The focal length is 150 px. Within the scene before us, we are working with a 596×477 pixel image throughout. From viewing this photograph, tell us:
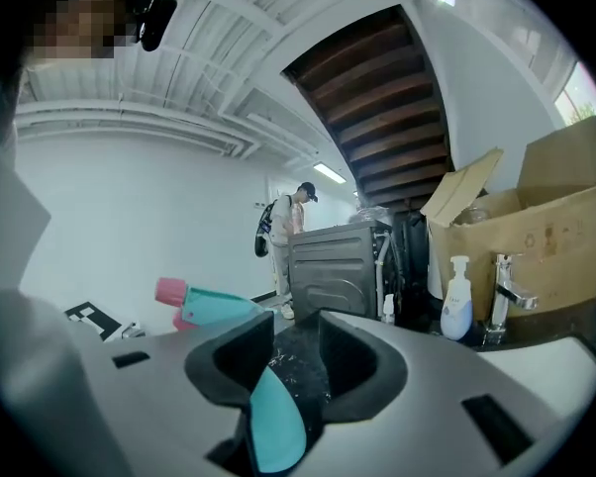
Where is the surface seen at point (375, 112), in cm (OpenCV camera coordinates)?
(81.5, -132.0, 118.9)

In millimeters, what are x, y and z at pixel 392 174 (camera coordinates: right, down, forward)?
(1268, -858, 1731)

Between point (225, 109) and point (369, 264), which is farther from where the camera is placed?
point (225, 109)

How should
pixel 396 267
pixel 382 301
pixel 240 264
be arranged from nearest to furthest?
pixel 382 301 < pixel 396 267 < pixel 240 264

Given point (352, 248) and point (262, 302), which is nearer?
point (352, 248)

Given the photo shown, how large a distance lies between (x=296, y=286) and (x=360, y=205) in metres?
1.323

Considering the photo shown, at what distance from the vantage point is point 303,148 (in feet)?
7.242

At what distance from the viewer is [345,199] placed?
13.774 ft

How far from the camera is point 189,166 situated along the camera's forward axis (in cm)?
153.3

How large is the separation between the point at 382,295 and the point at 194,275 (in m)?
1.814

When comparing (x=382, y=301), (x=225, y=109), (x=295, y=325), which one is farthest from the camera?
(x=225, y=109)

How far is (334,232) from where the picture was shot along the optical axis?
700 mm

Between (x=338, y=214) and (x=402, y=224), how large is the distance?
2.129 m

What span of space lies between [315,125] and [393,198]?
1.478 meters

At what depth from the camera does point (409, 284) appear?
160.9 cm

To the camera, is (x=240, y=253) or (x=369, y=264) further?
(x=240, y=253)

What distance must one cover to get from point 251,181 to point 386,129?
76.30 inches

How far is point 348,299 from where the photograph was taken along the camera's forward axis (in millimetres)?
650

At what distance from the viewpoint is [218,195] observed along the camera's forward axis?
1.798 m

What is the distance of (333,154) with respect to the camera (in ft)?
8.687

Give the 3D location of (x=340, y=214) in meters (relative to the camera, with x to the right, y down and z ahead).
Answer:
(1.115, -0.644, 3.860)

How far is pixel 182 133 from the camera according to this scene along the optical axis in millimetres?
1321

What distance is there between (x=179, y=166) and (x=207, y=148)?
484 millimetres
